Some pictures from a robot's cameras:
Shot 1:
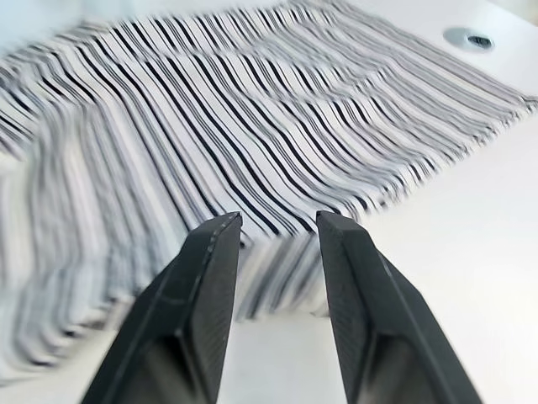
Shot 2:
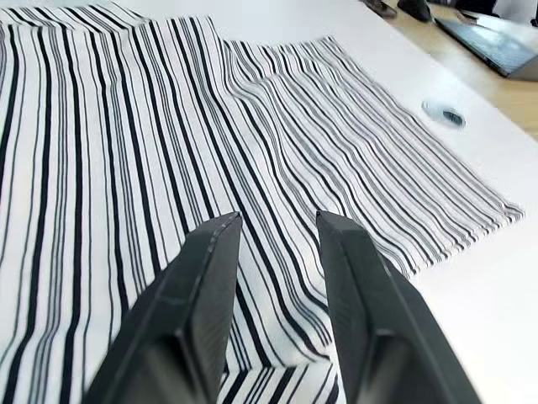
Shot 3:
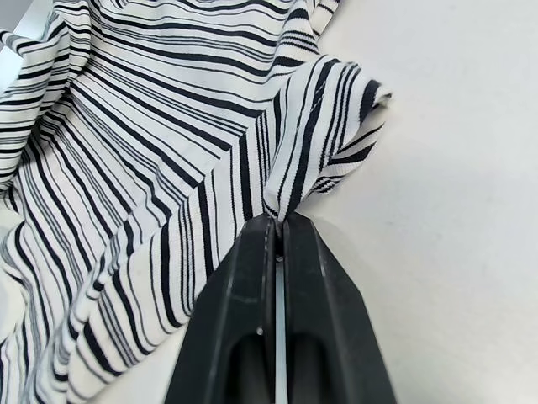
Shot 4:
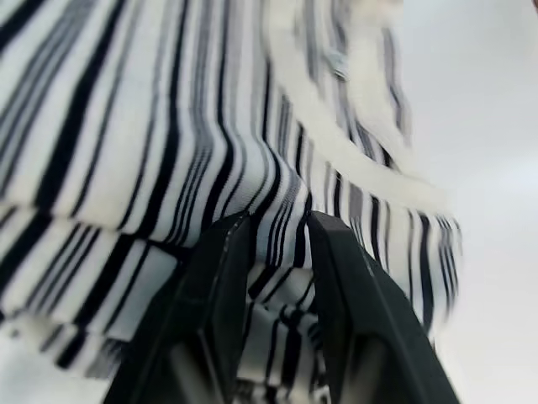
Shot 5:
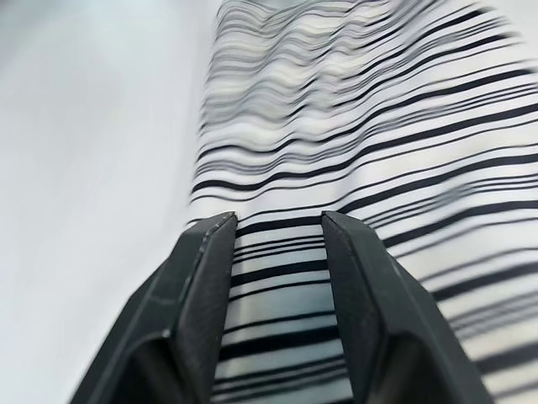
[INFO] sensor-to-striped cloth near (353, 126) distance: 5 inches
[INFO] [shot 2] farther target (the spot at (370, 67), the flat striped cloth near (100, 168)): the spot at (370, 67)
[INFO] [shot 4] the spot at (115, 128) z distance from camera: 3 inches
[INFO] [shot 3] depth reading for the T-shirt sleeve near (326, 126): 4 inches
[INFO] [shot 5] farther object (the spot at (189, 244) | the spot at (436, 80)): the spot at (436, 80)
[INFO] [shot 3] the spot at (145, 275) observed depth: 5 inches
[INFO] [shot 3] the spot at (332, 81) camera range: 4 inches
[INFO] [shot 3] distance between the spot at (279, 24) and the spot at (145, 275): 5 inches
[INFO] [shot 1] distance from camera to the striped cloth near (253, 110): 9 inches
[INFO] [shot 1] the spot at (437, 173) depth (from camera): 8 inches
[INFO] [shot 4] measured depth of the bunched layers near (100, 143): 3 inches
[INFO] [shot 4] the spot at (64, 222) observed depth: 3 inches
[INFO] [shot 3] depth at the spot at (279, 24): 5 inches
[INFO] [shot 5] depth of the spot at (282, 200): 4 inches
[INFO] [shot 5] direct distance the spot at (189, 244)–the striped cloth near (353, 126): 4 inches
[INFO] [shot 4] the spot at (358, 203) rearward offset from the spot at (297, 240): 1 inch
